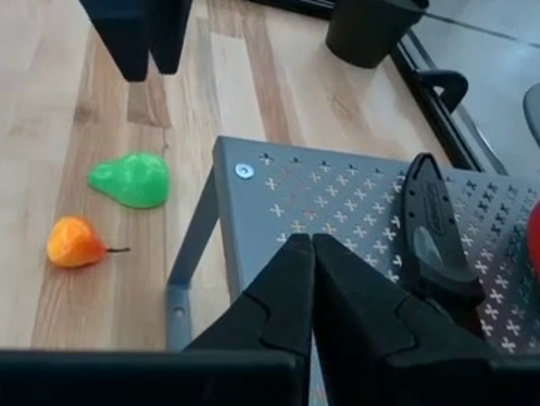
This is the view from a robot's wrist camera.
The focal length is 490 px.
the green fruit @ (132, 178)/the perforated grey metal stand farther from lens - The green fruit
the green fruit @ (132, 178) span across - 39 mm
